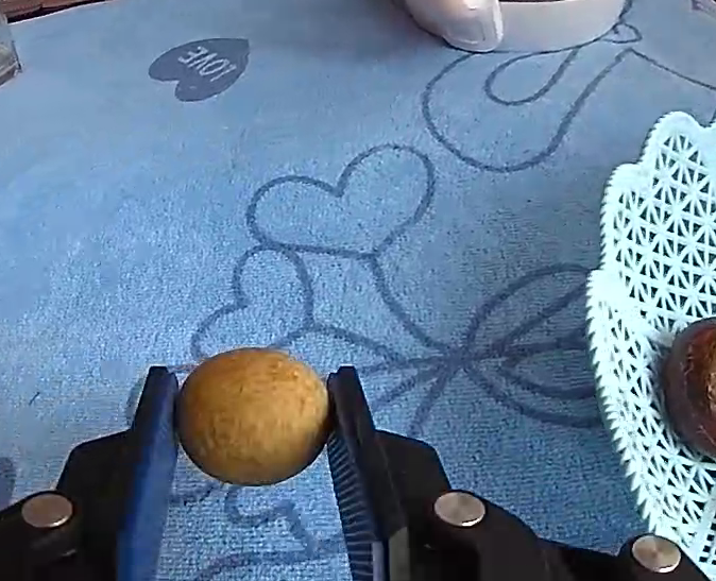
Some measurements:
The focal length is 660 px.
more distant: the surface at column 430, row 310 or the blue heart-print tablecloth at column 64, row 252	The blue heart-print tablecloth at column 64, row 252
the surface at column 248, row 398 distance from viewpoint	10.8 centimeters
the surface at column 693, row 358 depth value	15.6 centimeters
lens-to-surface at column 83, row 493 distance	8.3 centimeters
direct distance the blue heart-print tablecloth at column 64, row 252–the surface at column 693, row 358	23.5 centimeters
